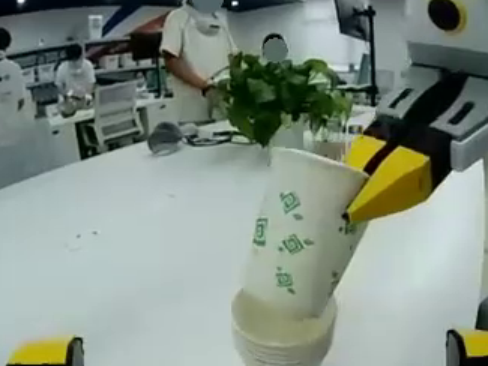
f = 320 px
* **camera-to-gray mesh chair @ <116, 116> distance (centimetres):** 279.0
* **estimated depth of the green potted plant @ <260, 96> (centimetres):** 77.0
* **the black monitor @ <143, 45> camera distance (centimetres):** 363.3
